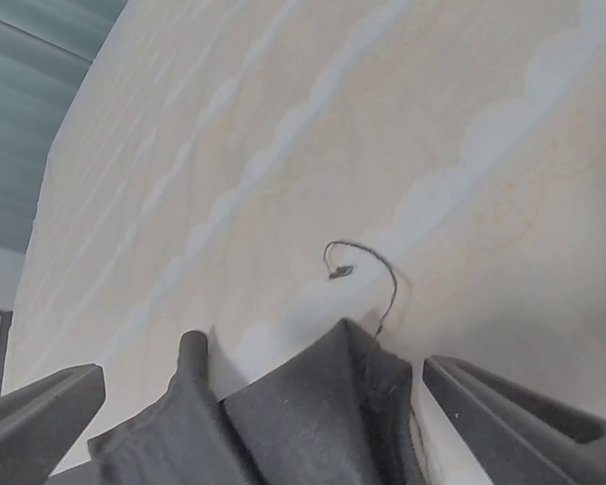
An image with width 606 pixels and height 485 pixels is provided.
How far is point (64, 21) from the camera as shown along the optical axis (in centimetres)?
98.7

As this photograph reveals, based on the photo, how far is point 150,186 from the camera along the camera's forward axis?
264 mm

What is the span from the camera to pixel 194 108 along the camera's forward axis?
0.24 meters

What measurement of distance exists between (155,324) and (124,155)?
0.22 meters

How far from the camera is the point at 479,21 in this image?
0.345ft

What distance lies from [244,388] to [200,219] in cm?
10.3

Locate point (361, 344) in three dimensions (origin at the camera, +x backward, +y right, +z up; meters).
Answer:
(-0.107, 0.018, -0.031)

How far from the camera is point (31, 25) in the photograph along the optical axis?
0.94 metres

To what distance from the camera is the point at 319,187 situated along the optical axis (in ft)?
0.47

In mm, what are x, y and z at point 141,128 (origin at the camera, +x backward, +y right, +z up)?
(-322, -165, 116)

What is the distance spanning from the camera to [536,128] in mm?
90

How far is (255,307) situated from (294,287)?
23 millimetres

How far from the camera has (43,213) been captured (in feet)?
2.53

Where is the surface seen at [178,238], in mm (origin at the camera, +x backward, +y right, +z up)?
(-211, -77, 1)

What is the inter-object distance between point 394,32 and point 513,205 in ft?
0.29

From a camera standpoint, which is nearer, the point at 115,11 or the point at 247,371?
the point at 247,371

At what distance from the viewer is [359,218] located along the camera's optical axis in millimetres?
127

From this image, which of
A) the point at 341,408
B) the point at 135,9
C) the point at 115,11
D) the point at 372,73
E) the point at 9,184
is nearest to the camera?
the point at 341,408

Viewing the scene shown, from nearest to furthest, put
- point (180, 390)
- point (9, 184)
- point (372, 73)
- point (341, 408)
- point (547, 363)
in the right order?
point (547, 363)
point (341, 408)
point (372, 73)
point (180, 390)
point (9, 184)

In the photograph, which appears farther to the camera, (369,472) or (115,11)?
(115,11)

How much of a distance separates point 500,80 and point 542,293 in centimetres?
6.5
